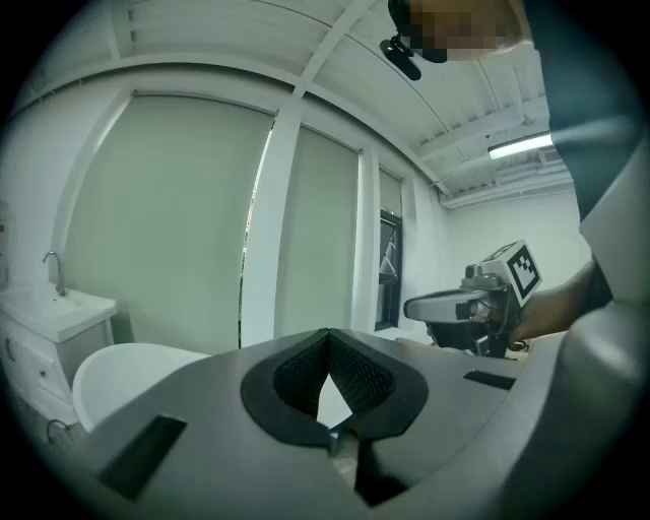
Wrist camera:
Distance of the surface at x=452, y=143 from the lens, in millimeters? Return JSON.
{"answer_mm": 1383}
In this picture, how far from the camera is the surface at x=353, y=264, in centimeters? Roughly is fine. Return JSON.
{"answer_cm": 153}
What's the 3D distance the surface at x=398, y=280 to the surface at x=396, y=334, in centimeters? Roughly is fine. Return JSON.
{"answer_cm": 76}
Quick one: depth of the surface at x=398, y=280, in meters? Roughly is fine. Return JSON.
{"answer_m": 2.08}
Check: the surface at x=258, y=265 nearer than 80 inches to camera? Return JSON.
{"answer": true}
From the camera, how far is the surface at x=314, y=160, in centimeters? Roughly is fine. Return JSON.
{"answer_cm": 135}
